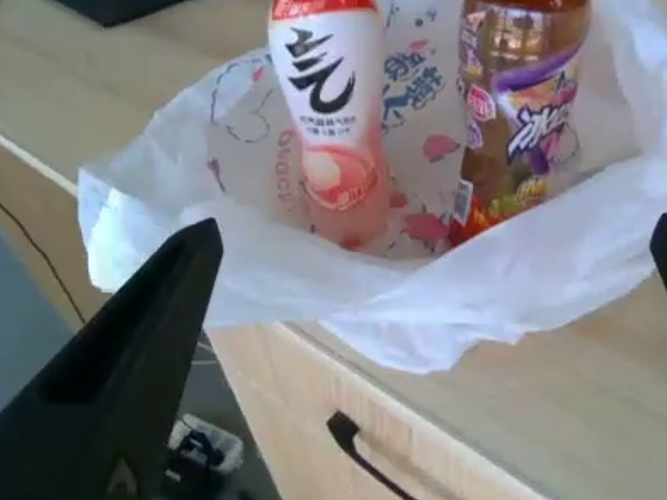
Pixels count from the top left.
Prompt: Tell me the distance from the viewpoint to the pink bottle at column 320, row 90.
Response: Around 12.1 inches

Prompt: How far do you reckon point column 523, row 9 is from the pink bottle at column 320, row 90?
Response: Around 4.5 inches

Prompt: Identify the one closer to the camera: point column 523, row 9 or point column 133, row 208.
Response: Point column 523, row 9

Prompt: Estimate depth: point column 191, row 286.
Response: Around 4.3 inches

Prompt: Camera distance of point column 490, row 63?
Response: Around 10.1 inches

Prompt: Which one is more distant from the lens: point column 604, row 184 or point column 99, row 96?
Response: Point column 99, row 96

Prompt: What's the distance to point column 606, row 449 from the camera position?
Response: Around 11.0 inches

